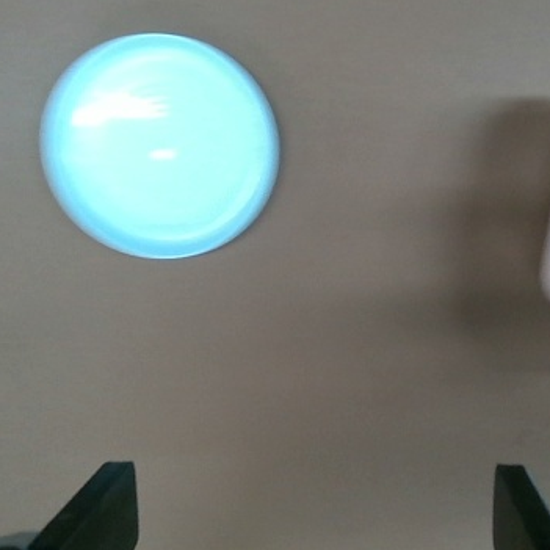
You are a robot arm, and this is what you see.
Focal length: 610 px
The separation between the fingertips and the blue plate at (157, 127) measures 421 millimetres.
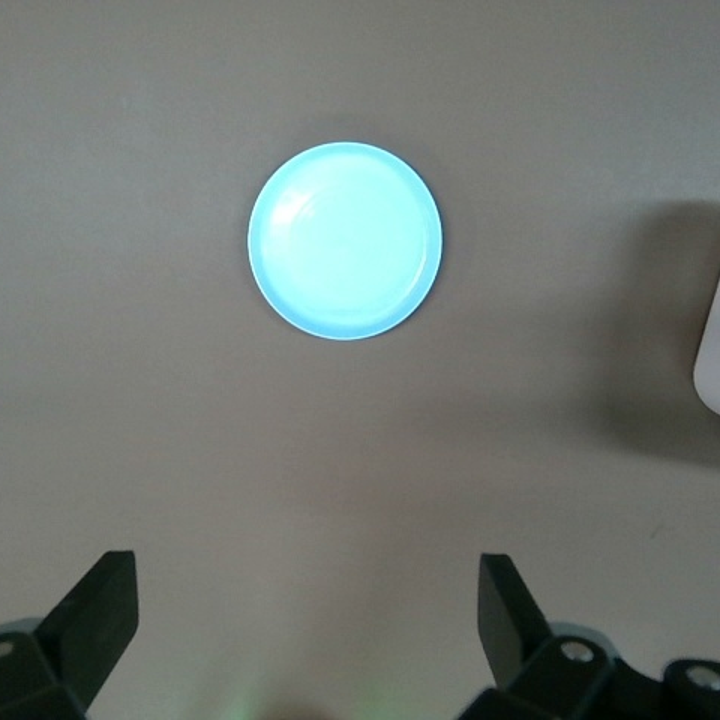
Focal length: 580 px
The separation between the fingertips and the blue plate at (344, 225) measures 444 millimetres.
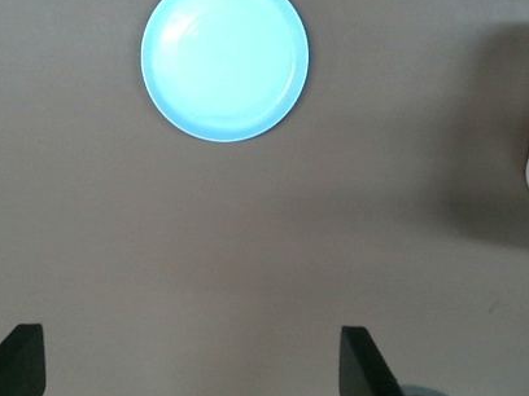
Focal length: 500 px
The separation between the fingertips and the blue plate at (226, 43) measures 444 millimetres.
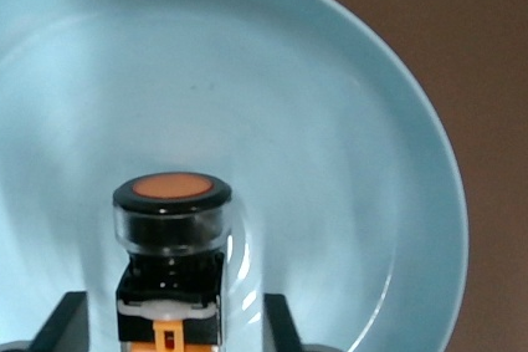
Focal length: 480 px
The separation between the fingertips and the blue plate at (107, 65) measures 92 millimetres.
